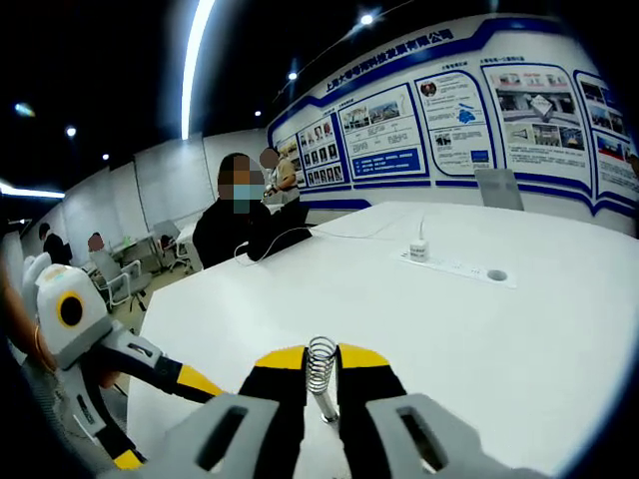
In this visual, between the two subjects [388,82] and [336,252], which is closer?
[336,252]

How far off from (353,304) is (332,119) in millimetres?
3056

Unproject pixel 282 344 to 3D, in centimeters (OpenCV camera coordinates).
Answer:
(-5.6, 13.4, 26.1)

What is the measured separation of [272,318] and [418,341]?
226 millimetres

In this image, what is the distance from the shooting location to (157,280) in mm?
2908

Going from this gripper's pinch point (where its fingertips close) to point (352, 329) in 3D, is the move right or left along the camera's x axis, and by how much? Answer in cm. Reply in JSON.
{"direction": "right", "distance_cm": 3.6}

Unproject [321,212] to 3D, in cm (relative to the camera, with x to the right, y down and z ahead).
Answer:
(-2.6, -64.3, 386.6)

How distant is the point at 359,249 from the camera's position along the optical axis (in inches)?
21.14

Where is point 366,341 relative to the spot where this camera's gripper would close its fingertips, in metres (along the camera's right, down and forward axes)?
(0.050, 0.057, 0.114)

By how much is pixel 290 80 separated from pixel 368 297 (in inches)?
147.57

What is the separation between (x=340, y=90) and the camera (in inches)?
90.83

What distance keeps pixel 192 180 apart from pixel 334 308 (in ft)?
15.06

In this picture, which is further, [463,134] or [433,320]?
[463,134]

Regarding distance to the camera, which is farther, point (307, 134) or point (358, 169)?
point (307, 134)

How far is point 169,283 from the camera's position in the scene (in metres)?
2.68

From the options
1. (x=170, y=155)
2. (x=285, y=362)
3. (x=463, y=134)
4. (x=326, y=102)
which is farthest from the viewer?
(x=170, y=155)

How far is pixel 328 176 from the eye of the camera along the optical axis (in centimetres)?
328.0

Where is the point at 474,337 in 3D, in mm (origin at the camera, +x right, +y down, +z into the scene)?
(182, 110, 187)

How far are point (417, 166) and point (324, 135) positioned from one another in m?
1.61

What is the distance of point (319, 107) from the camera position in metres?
2.75

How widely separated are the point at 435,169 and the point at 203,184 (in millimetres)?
4242

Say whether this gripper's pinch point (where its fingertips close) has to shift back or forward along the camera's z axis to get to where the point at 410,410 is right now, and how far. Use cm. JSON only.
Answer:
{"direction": "back", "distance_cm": 7.9}

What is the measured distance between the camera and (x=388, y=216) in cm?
81.4

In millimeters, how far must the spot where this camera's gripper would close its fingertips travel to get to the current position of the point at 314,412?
104

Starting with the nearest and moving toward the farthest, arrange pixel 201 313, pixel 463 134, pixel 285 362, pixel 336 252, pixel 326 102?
pixel 285 362 < pixel 201 313 < pixel 336 252 < pixel 463 134 < pixel 326 102

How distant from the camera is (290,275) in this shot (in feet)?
1.54

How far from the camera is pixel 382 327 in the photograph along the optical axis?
0.26 m
